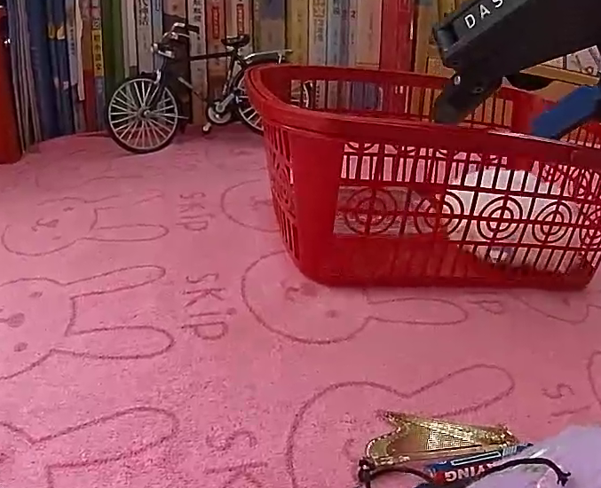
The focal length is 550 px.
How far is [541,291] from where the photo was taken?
279mm

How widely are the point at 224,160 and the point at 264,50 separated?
17.1 cm

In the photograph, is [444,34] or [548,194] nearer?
[444,34]

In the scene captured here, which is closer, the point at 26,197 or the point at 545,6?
the point at 545,6

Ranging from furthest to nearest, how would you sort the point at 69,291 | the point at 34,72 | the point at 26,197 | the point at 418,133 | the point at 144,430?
the point at 34,72 → the point at 26,197 → the point at 69,291 → the point at 418,133 → the point at 144,430

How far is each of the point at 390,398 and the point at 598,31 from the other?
0.573 feet

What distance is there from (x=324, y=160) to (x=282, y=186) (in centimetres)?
4.7

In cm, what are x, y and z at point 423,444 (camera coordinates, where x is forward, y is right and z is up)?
(17.4, 4.4, -6.6)

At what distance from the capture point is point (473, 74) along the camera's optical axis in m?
0.235

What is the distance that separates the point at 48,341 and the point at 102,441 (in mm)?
65

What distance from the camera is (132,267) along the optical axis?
265 mm

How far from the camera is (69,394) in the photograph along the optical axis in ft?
0.597

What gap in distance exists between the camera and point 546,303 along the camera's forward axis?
10.59 inches

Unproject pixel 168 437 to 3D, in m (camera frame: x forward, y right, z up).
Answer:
(0.170, -0.044, -0.065)

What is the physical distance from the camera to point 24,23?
1.255 ft

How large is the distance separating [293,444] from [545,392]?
0.112m

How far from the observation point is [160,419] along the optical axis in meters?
0.177

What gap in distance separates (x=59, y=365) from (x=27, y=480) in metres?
0.058

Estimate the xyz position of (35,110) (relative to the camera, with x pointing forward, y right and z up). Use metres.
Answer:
(0.417, -0.218, 0.122)

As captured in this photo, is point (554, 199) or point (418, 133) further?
point (554, 199)

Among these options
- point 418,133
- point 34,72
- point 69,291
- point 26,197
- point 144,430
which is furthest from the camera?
point 34,72

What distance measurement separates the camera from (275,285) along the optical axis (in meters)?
0.258

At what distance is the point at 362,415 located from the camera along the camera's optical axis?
0.615ft
